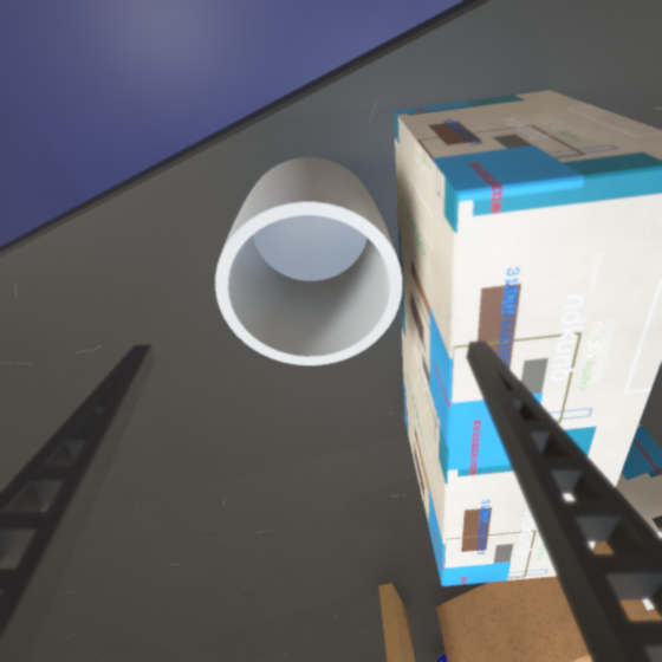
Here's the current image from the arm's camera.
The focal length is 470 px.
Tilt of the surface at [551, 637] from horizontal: 90°
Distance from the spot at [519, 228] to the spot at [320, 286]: 0.14 metres
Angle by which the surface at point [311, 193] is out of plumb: 0°
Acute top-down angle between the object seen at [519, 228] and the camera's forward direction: 4°
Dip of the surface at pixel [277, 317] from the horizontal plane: 89°
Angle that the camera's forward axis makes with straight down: 35°
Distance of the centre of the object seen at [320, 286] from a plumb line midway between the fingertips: 0.02 metres
